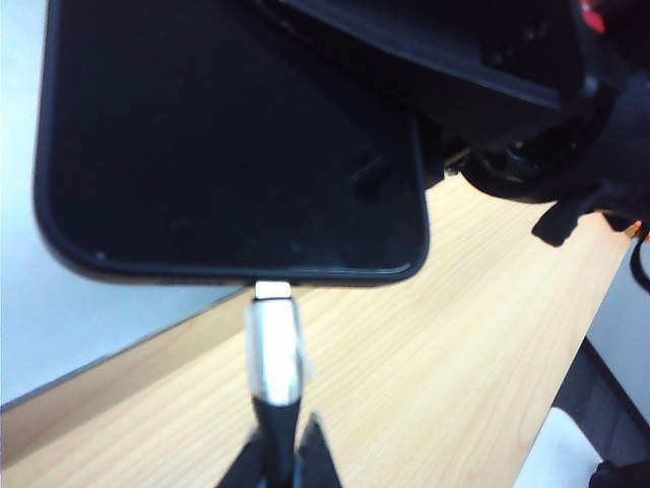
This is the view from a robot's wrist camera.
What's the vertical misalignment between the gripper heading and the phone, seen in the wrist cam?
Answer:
up by 53 millimeters
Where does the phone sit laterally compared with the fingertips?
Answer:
left by 14 millimeters
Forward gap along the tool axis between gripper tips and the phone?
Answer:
about 19 millimeters
